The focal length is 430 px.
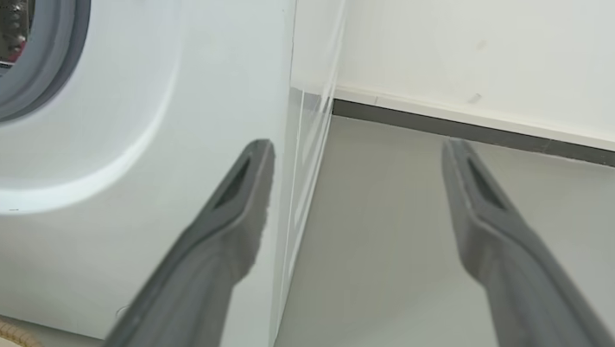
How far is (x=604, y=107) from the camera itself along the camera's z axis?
833mm

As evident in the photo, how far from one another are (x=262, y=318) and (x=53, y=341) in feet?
0.936

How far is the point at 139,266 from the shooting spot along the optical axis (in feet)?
1.350

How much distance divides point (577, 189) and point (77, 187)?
89.7cm

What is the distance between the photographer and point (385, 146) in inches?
35.72

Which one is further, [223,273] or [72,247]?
[72,247]

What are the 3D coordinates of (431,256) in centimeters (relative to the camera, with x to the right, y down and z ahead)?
(20.3, 13.5, 69.9)

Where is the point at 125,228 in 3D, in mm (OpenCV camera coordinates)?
(-150, 45, 377)

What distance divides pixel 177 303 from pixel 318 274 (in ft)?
1.986

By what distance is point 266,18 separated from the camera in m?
0.229

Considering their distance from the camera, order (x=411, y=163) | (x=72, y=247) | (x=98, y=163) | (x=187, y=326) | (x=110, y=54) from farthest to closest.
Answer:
(x=411, y=163) > (x=72, y=247) > (x=98, y=163) > (x=110, y=54) > (x=187, y=326)

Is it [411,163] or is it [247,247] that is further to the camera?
[411,163]

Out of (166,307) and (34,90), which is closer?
(166,307)

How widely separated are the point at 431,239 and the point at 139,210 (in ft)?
1.679

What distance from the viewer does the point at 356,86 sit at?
0.925 meters

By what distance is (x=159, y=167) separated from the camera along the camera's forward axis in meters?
0.321

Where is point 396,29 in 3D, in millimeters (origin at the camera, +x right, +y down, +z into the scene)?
(179, -289, 821)

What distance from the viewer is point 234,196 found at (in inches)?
3.72

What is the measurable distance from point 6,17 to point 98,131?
0.421m

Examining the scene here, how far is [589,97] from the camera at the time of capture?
32.44 inches

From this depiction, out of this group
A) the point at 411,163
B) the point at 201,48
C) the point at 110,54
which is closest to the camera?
the point at 201,48

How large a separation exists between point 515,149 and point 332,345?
0.630 m

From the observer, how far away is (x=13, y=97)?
0.328m
